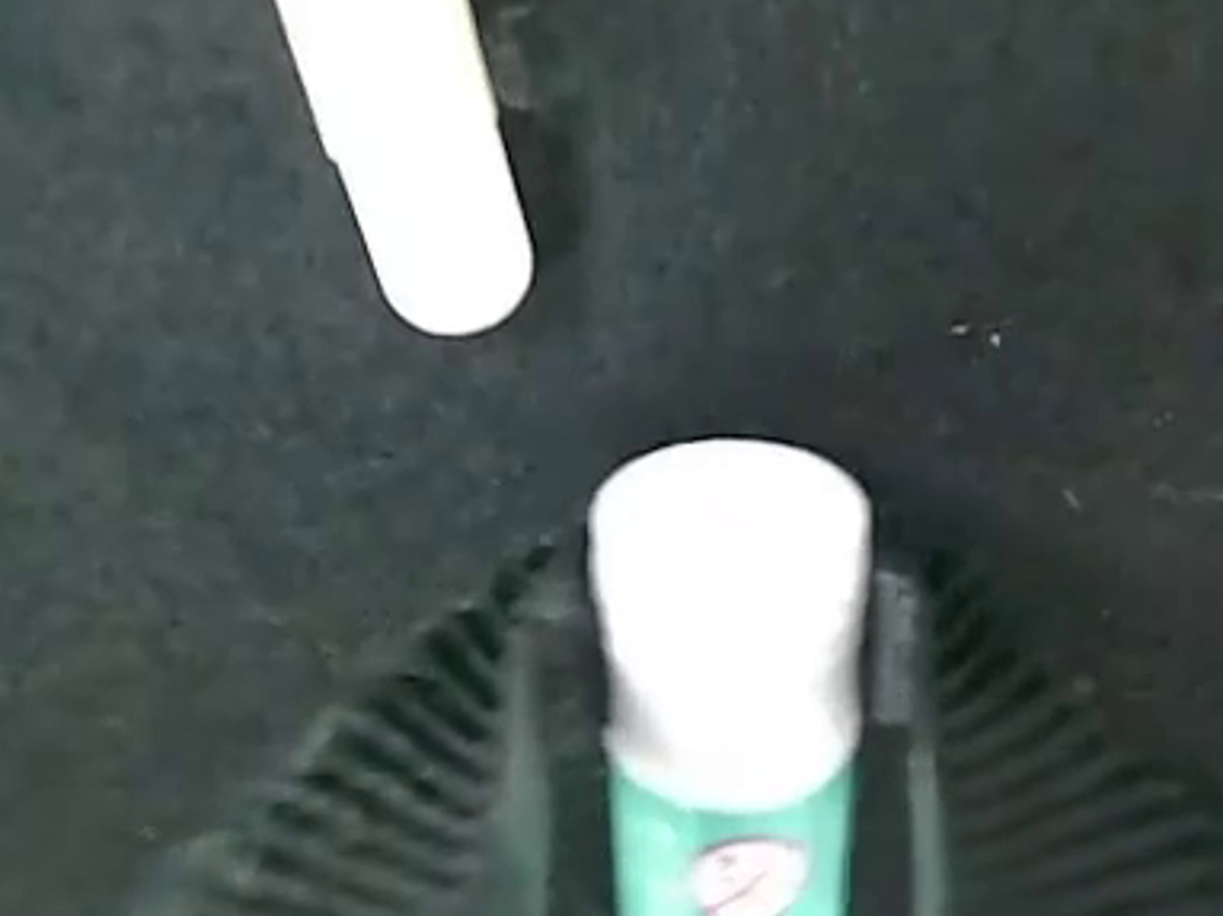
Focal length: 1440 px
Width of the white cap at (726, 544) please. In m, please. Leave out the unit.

0.020

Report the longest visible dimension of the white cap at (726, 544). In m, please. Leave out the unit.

0.030

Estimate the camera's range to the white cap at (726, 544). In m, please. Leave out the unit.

0.114

